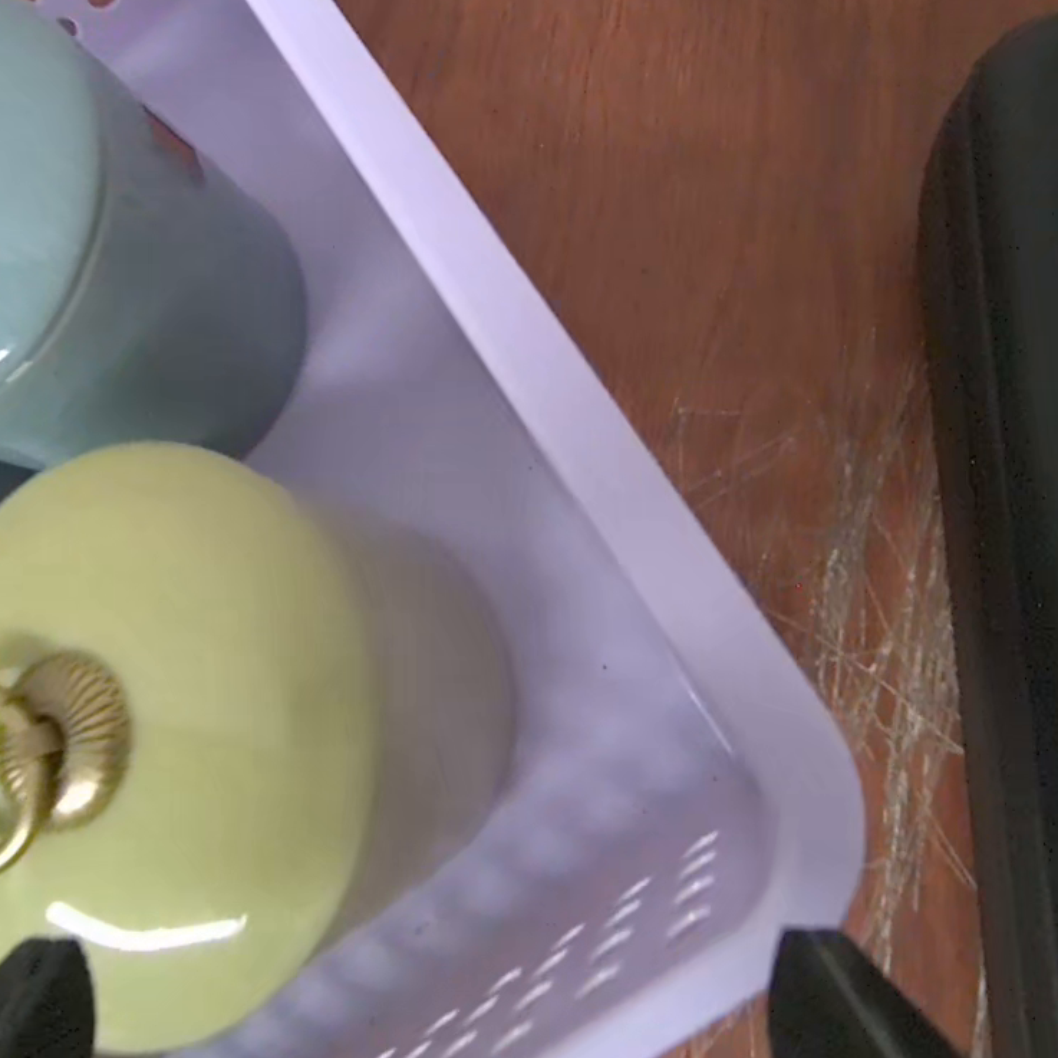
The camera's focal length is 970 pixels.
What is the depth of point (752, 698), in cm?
12.4
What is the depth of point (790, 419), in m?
0.196
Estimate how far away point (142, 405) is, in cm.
19.8
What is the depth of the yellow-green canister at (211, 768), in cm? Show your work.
Real span ≈ 7.9 cm
Edge pixels: (7, 503), (338, 933)
Apparent span = √((338 − 7)² + (933 − 503)²) = 543 px
Distance from the camera = focal length × real span ÷ apparent span = 970 × 7.9 ÷ 543 = 14.1 cm
